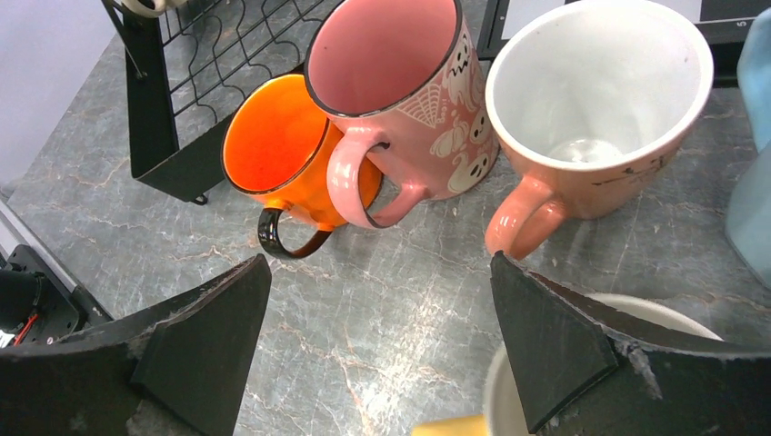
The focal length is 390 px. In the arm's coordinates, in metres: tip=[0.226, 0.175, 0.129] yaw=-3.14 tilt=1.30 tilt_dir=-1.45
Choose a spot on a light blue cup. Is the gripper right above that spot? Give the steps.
Light blue cup: pixel (747, 220)
Spot straight below the gripper: (458, 310)
Gap right in the picture ≈ 0.140 m
Gap up in the picture ≈ 0.022 m
Picture right, in the arm's axes = (cos(yaw), sin(yaw)) = (cos(-3.14), sin(-3.14)) = (-1.000, -0.002)
Picture up, in the arm's axes = (-sin(yaw), cos(yaw)) = (0.002, -1.000)
Move = gap right · picture right + gap up · picture up = 0.140 · (-1.000, -0.002) + 0.022 · (0.002, -1.000) = (-0.140, -0.022) m
New position = tip + move = (0.226, 0.175) + (-0.140, -0.022) = (0.086, 0.153) m
Length of the move = √((-0.140)² + (-0.022)²) = 0.142 m
Lined up (within 0.02 m)? 0.142 ≥ 0.02, so no
